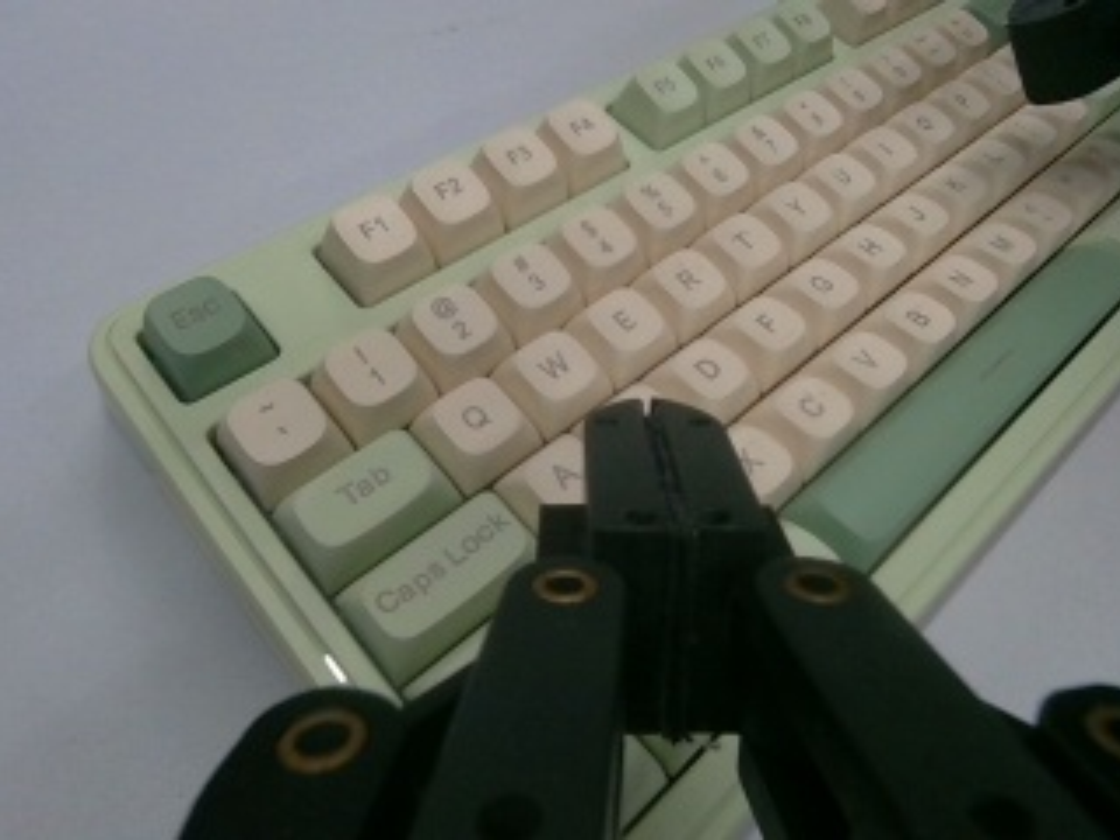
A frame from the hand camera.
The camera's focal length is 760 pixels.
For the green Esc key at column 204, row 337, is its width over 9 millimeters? Yes.
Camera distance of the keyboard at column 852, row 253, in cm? About 17.2 centimeters.
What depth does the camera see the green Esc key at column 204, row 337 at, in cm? About 13.5 centimeters.
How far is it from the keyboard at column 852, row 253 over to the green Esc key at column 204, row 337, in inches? About 5.4 inches.
